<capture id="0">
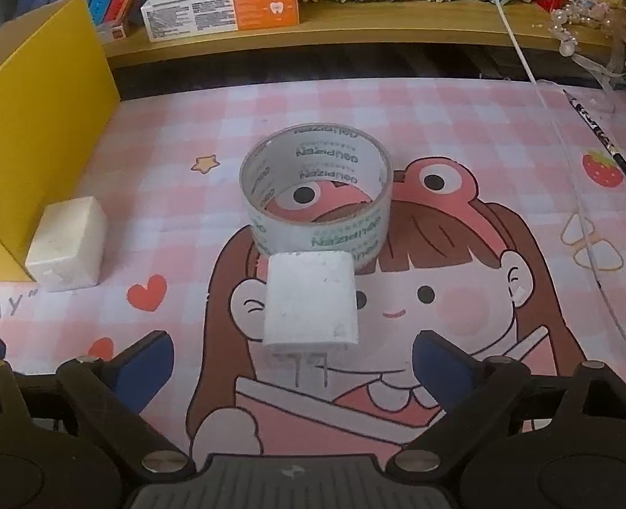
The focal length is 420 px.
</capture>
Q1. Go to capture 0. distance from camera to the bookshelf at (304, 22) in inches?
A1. 14.0

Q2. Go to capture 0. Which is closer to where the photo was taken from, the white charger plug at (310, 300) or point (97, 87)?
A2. white charger plug at (310, 300)

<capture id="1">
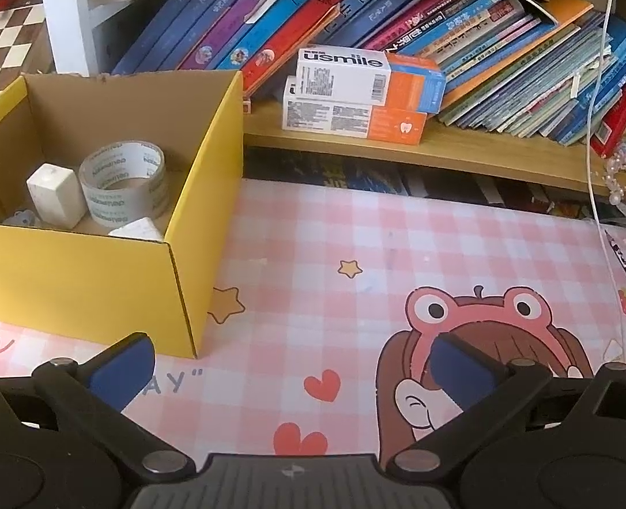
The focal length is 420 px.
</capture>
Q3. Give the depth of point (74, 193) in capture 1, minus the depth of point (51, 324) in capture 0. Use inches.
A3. 4.8

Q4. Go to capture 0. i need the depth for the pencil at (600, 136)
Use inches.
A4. 11.6

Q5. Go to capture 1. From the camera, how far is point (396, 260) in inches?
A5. 14.9

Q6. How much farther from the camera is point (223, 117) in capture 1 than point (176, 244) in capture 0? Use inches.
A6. 1.6

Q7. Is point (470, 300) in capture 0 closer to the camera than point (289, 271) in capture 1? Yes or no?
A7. Yes

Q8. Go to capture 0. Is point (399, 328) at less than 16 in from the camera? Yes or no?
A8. Yes

